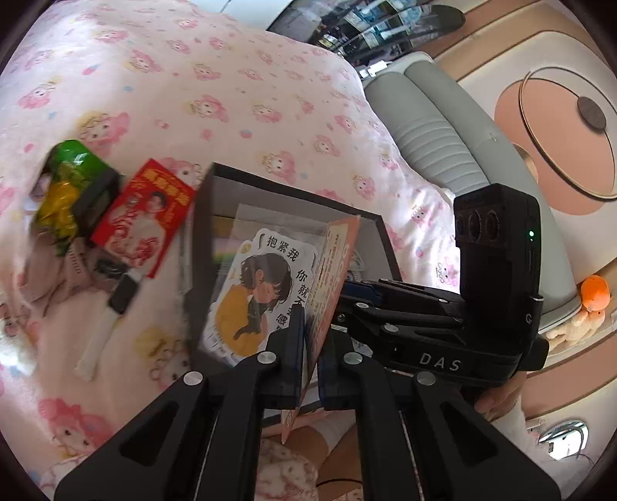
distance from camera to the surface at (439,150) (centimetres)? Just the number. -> 83.2
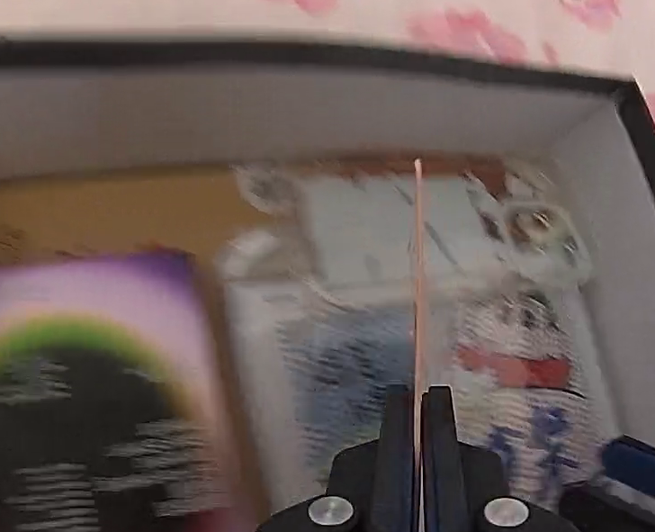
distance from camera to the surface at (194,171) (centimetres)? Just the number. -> 22.3
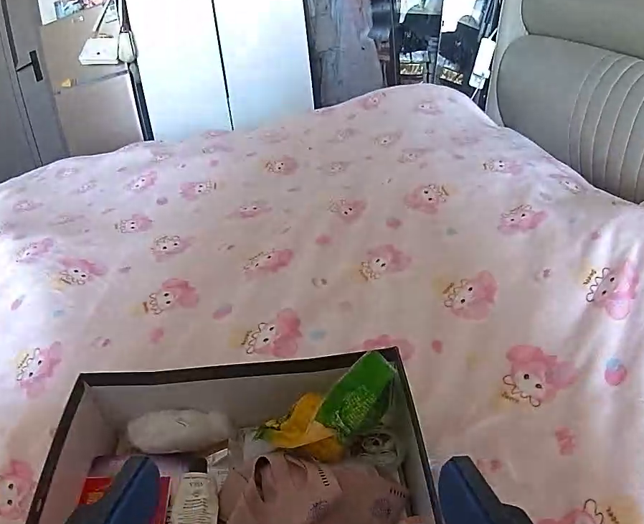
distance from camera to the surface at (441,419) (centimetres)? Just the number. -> 41.2
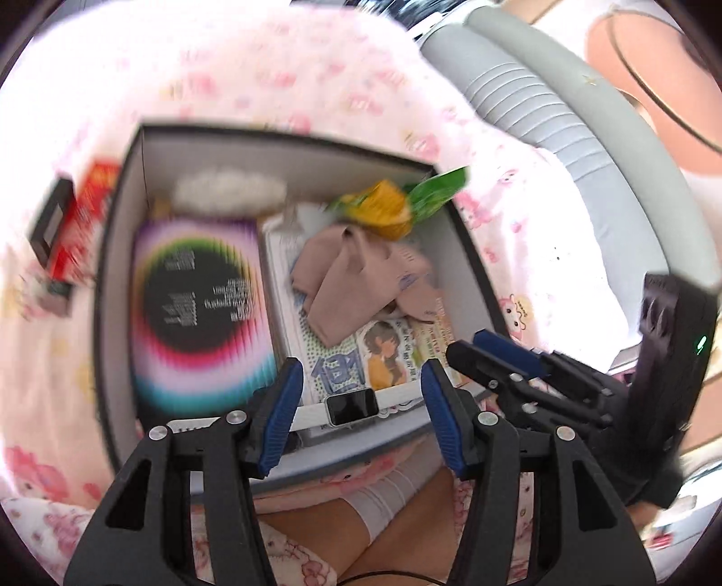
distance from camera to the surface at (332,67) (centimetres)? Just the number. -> 53.1
